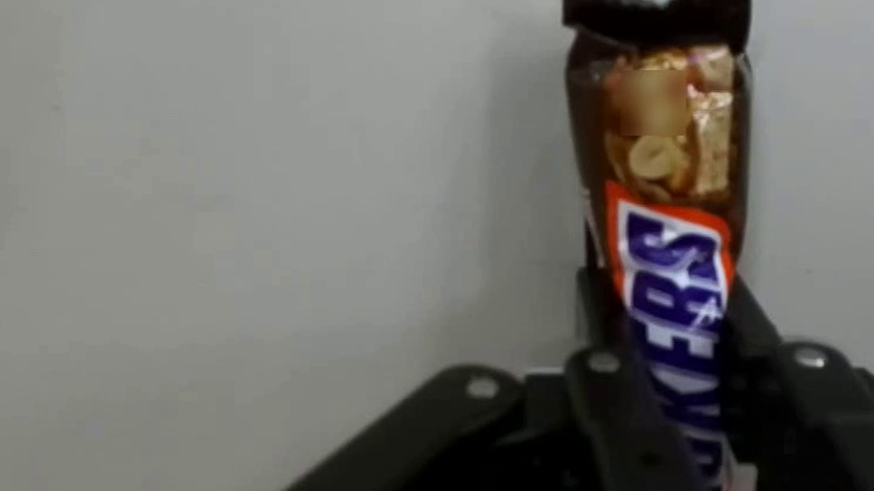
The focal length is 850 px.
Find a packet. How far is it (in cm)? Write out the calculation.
Pixel: (654, 69)
Endpoints: (590, 234), (742, 234)
Size in pixels = 742 − 590 = 152 px
Real size ≈ 2.6 cm
Distance = focal length × real size / size in pixels = 850 × 2.6 / 152 = 14.5 cm
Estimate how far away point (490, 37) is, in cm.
16.1
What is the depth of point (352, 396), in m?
0.175
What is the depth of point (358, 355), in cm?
17.3
